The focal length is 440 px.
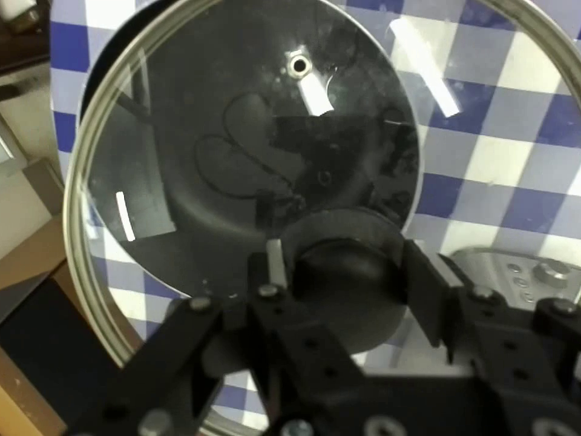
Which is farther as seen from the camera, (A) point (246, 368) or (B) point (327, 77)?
(B) point (327, 77)

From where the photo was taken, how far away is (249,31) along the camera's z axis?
0.186 meters

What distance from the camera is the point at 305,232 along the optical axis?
0.551ft

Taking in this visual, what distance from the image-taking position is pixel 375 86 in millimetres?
195

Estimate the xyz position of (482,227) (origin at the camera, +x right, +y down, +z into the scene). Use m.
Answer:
(0.179, 0.009, 0.429)

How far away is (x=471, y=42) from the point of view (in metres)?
0.362

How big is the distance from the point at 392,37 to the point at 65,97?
303 millimetres

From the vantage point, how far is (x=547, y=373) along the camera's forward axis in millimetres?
93

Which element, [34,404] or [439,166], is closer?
[439,166]

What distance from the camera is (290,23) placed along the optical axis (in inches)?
7.31

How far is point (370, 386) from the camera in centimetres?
8.5

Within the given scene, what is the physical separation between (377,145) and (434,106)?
213mm

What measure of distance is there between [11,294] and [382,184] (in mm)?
767

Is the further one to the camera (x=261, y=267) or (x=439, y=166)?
(x=439, y=166)

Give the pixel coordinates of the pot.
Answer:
(122, 49)

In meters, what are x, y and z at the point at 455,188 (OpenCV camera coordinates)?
(0.150, -0.027, 0.416)

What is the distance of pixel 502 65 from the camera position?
0.366m

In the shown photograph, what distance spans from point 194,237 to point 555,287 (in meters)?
0.317
